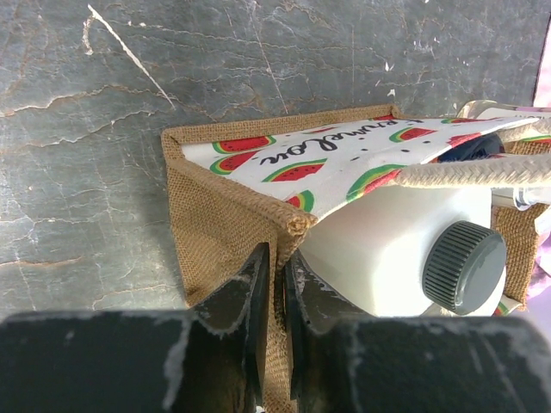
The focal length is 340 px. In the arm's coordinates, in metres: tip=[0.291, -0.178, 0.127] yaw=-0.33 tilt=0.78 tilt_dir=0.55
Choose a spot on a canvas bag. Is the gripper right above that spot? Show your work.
Canvas bag: at (220, 218)
Going straight down, the gripper lands at: (190, 192)
Offset right in the picture ≈ -0.009 m, ignoring height (the point only appears right of the landing spot because of the viewpoint)
Offset up in the picture ≈ 0.005 m, ignoring height (the point only appears below the landing spot because of the viewpoint)
Picture right, in the arm's axes = (cos(yaw), sin(yaw)) = (cos(-0.33), sin(-0.33)) = (0.946, -0.324)
Picture up, in the arm's axes = (-sin(yaw), cos(yaw)) = (0.324, 0.946)
Move = offset right × picture right + offset up × picture up = -0.009 × (0.946, -0.324) + 0.005 × (0.324, 0.946) = (-0.007, 0.008) m
Goal = tip + move = (0.291, -0.178) + (-0.007, 0.008) = (0.284, -0.170) m
Length of the move = √((-0.007)² + 0.008²) = 0.011 m
Lined up (within 0.02 m)? 0.011 < 0.02, so yes
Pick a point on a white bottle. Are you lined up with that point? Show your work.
White bottle: at (370, 249)
Going straight down, the gripper lands at: (190, 192)
Offset right in the picture ≈ 0.016 m
Offset up in the picture ≈ 0.011 m, ignoring height (the point only appears below the landing spot because of the viewpoint)
Picture right, in the arm's axes = (cos(yaw), sin(yaw)) = (cos(-0.33), sin(-0.33)) = (0.946, -0.324)
Picture up, in the arm's axes = (-sin(yaw), cos(yaw)) = (0.324, 0.946)
Move = offset right × picture right + offset up × picture up = 0.016 × (0.946, -0.324) + 0.011 × (0.324, 0.946) = (0.019, 0.005) m
Goal = tip + move = (0.291, -0.178) + (0.019, 0.005) = (0.310, -0.173) m
Length of the move = √(0.019² + 0.005²) = 0.01965 m
Lined up (within 0.02 m)? 0.01965 < 0.02, so yes
